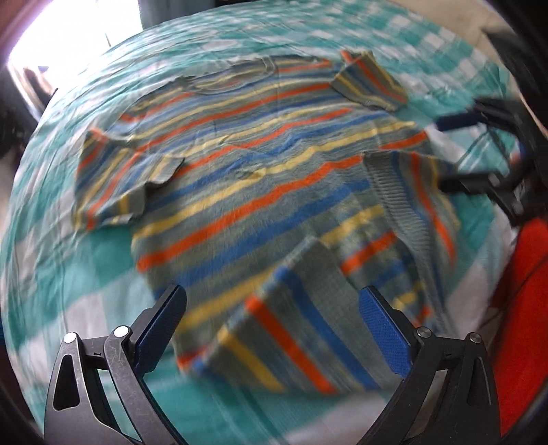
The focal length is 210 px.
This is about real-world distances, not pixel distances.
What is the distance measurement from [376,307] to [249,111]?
22.6cm

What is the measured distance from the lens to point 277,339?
11.4 cm

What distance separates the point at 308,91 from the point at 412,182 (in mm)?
177

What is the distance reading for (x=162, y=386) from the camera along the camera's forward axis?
98mm

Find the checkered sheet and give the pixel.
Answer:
[51, 212]

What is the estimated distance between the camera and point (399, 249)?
13.7 cm

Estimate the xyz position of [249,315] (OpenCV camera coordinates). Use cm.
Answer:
(-1.3, 5.4, 12.0)

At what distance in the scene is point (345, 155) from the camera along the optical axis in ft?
0.574

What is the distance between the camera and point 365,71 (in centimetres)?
24.6

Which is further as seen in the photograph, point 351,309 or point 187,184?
point 187,184

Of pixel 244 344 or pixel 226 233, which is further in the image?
pixel 226 233

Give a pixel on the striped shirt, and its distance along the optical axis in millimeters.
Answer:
[240,164], 174 millimeters

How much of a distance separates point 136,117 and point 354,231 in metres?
0.307

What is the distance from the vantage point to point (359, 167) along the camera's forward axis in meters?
0.168

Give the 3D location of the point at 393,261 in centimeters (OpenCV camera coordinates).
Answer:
(8.8, 2.5, 13.3)

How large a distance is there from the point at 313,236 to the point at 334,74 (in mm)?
291

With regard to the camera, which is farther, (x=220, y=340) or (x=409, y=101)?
(x=409, y=101)

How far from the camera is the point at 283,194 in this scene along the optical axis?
0.517 feet

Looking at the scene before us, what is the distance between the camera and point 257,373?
4.11 inches
